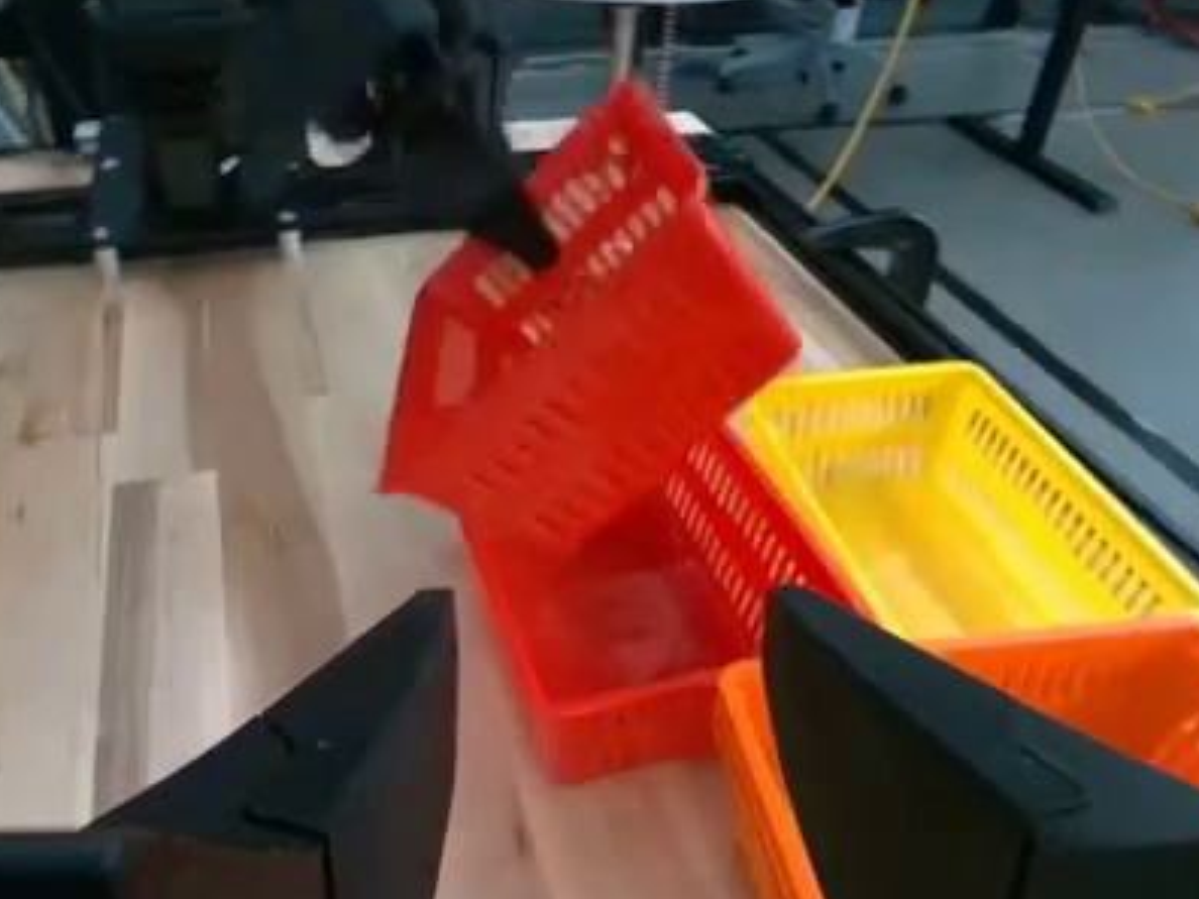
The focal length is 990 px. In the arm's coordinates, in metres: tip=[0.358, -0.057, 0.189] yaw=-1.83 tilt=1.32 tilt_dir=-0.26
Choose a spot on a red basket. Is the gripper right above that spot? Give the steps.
Red basket: pixel (582, 364)
Going straight down, the gripper lands: below the image
Error right in the image ≈ 0.009 m
Error up in the image ≈ 0.198 m
Image right, in the arm's axes = (cos(yaw), sin(yaw)) = (cos(-1.83), sin(-1.83)) = (-0.256, -0.967)
Image up, in the arm's axes = (-sin(yaw), cos(yaw)) = (0.967, -0.256)
Move = error right × image right + error up × image up = 0.009 × (-0.256, -0.967) + 0.198 × (0.967, -0.256) = (0.189, -0.059) m
Goal = tip + move = (0.358, -0.057) + (0.189, -0.059) = (0.547, -0.116) m
Length of the move = √(0.189² + (-0.059)²) = 0.198 m
Lined up (within 0.02 m)? 0.198 ≥ 0.02, so no
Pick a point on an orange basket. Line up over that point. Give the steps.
Orange basket: pixel (1155, 685)
Going straight down, the gripper lands: below the image
Error right in the image ≈ 0.187 m
Error up in the image ≈ 0.130 m
Image right, in the arm's axes = (cos(yaw), sin(yaw)) = (cos(-1.83), sin(-1.83)) = (-0.256, -0.967)
Image up, in the arm's axes = (-sin(yaw), cos(yaw)) = (0.967, -0.256)
Move = error right × image right + error up × image up = 0.187 × (-0.256, -0.967) + 0.130 × (0.967, -0.256) = (0.078, -0.214) m
Goal = tip + move = (0.358, -0.057) + (0.078, -0.214) = (0.436, -0.271) m
Length of the move = √(0.078² + (-0.214)²) = 0.228 m
Lined up before moving (within 0.02 m)? 0.228 ≥ 0.02, so no
